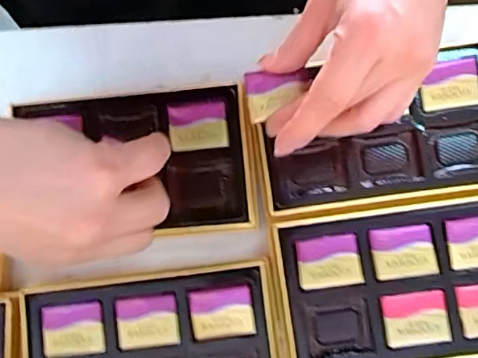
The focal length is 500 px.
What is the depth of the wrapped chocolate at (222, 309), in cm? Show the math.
Endpoints: (190, 317), (253, 309)
True size ~ 4.0 cm
Size in pixels = sqrt((253 - 190)**2 + (317 - 309)**2) = 64 px
Distance = focal length * true size / size in pixels = 500 * 4.0 / 64 = 31.2 cm
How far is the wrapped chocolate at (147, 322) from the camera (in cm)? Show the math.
Endpoints: (116, 325), (178, 318)
True size ~ 4.0 cm
Size in pixels = sqrt((178 - 116)**2 + (325 - 318)**2) = 62 px
Distance = focal length * true size / size in pixels = 500 * 4.0 / 62 = 32.3 cm
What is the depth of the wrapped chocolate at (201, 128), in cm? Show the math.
Endpoints: (168, 130), (227, 123)
True size ~ 4.0 cm
Size in pixels = sqrt((227 - 168)**2 + (130 - 123)**2) = 59 px
Distance = focal length * true size / size in pixels = 500 * 4.0 / 59 = 33.9 cm
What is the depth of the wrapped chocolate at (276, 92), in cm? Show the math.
Endpoints: (243, 84), (309, 84)
True size ~ 4.0 cm
Size in pixels = 309 - 243 = 66 px
Distance = focal length * true size / size in pixels = 500 * 4.0 / 66 = 30.3 cm
